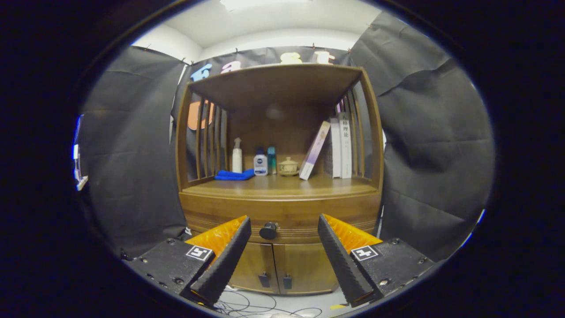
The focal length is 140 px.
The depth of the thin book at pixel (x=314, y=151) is 48 cm.
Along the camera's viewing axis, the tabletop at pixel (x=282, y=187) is 39 cm out.
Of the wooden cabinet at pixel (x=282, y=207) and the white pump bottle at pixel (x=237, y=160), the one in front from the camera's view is the wooden cabinet.
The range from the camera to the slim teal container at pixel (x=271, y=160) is 63 cm.
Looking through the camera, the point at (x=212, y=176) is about 51 cm away.
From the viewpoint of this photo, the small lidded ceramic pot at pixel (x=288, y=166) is 57 cm away.
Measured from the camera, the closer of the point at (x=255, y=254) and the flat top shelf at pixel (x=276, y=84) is the point at (x=255, y=254).
